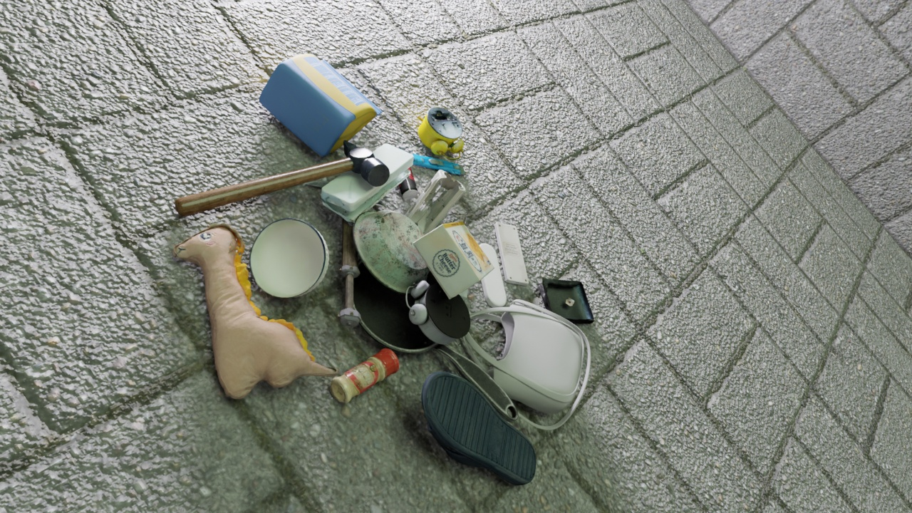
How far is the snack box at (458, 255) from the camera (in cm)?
106.5
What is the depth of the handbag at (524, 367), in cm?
112.1
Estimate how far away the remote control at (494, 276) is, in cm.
123.0
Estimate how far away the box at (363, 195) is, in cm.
112.3
